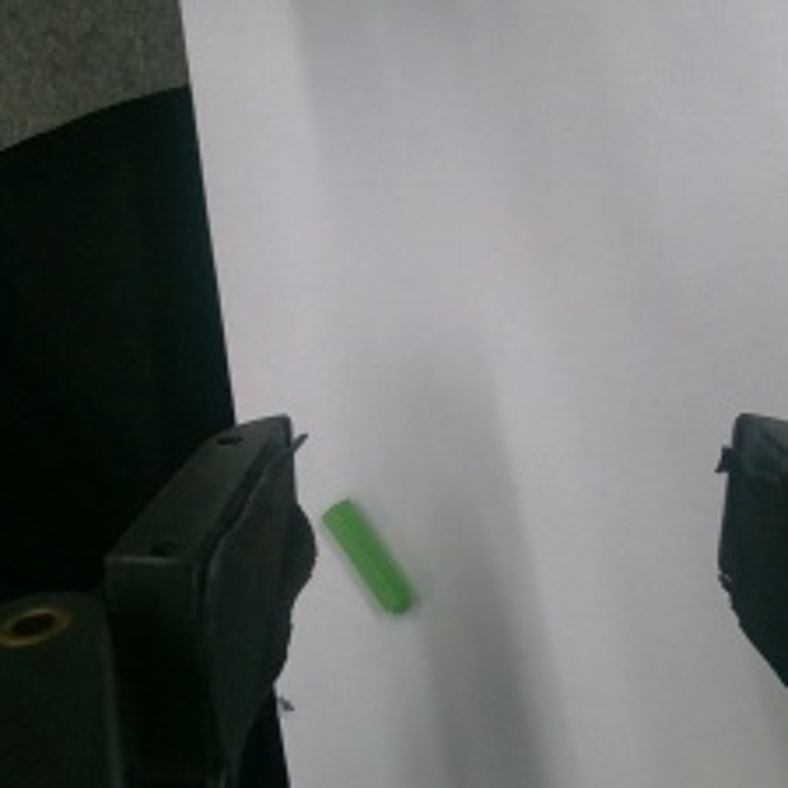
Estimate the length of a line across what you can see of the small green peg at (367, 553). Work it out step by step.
True span: about 2.6 cm
Edges: (335, 505), (405, 610)
Span in pixels = sqrt((405 - 335)^2 + (610 - 505)^2) = 126 px
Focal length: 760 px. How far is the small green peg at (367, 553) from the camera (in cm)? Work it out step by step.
Depth = focal length * true span / span in pixels = 760 * 2.6 / 126 = 15.7 cm
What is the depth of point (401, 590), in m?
0.154
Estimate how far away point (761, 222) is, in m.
0.168
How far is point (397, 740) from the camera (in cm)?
15.3
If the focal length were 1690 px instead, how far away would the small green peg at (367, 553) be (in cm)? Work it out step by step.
Depth = focal length * true span / span in pixels = 1690 * 2.6 / 126 = 34.9 cm
